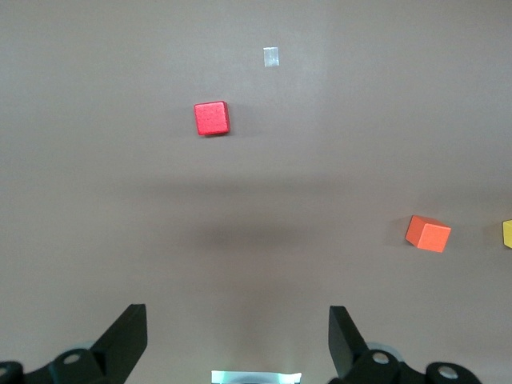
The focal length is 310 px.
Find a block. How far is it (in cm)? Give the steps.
Pixel: (427, 234)
Edge pixels: (422, 249), (433, 218)
Size in pixels = √((433 - 422)² + (249 - 218)²) = 33 px
Actual size ≈ 6.1 cm
Distance = focal length × actual size / size in pixels = 310 × 6.1 / 33 = 57.3 cm
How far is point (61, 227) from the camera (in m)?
0.59
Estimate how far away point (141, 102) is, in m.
0.53
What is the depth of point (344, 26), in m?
0.51
